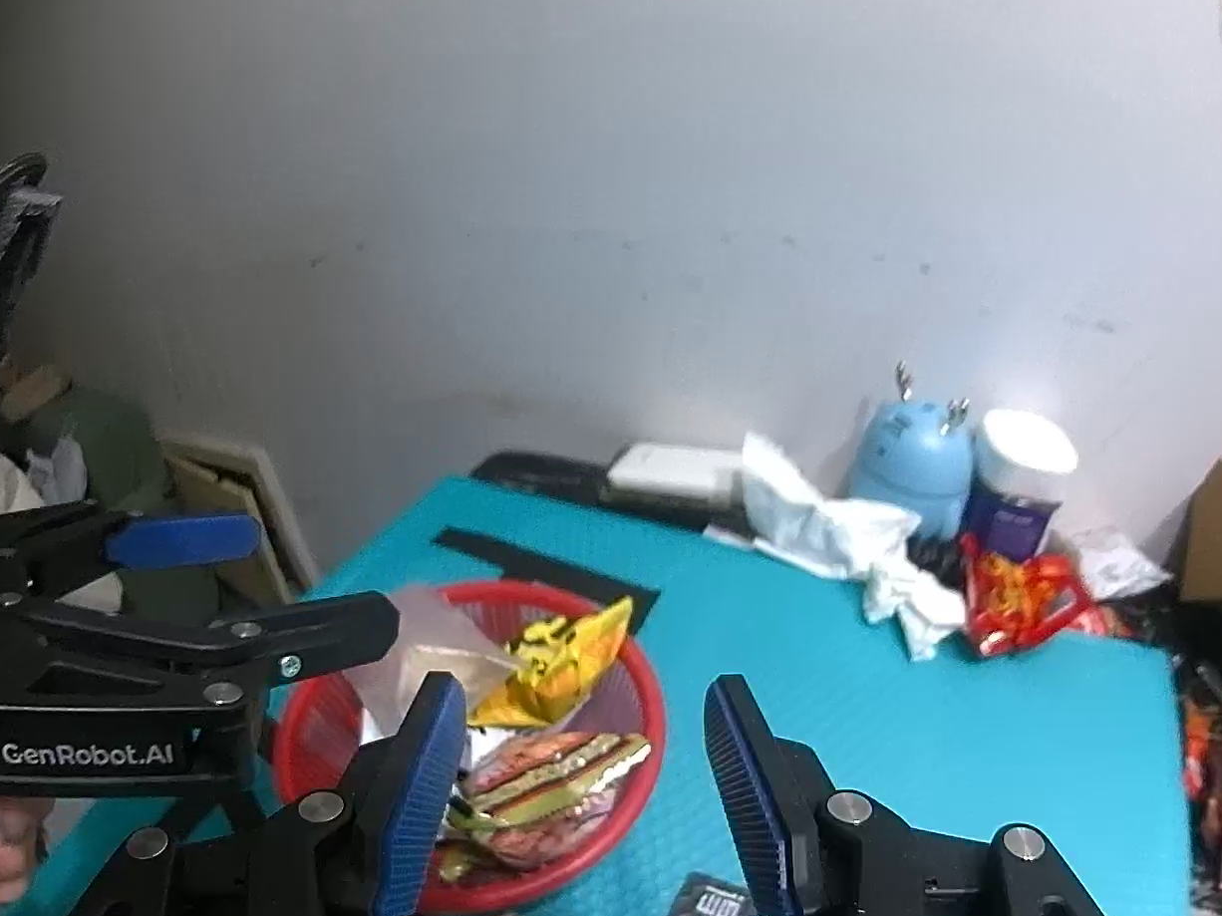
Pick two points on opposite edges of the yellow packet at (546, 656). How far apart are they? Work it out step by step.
Actual size ≈ 3.9 cm
Opposite edges: (523, 632), (584, 697)
Apparent size = √((584 − 523)² + (697 − 632)²) = 89 px
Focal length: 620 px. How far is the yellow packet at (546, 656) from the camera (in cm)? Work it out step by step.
Depth = focal length × actual size / apparent size = 620 × 3.9 / 89 = 27.2 cm
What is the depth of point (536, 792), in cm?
20.5
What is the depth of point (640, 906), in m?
0.23
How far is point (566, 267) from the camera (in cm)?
45.2
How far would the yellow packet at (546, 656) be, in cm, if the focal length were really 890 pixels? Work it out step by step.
Depth = focal length × actual size / apparent size = 890 × 3.9 / 89 = 39.0 cm
